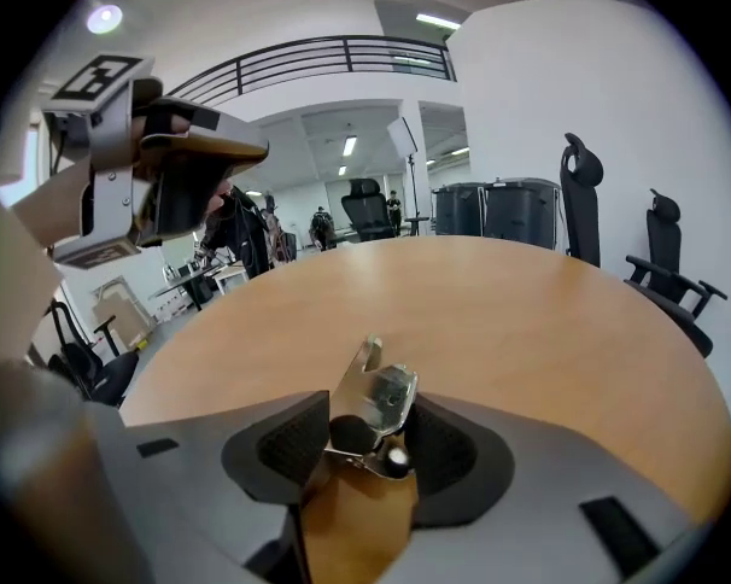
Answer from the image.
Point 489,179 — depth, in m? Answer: It's 2.061 m away.
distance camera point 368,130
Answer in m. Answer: Somewhere near 3.211 m.
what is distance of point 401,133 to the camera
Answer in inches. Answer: Around 63.8 in.
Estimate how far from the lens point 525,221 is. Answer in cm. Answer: 113.8 cm from the camera.
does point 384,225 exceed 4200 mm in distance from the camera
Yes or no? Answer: no
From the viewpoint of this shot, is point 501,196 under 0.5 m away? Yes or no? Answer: no
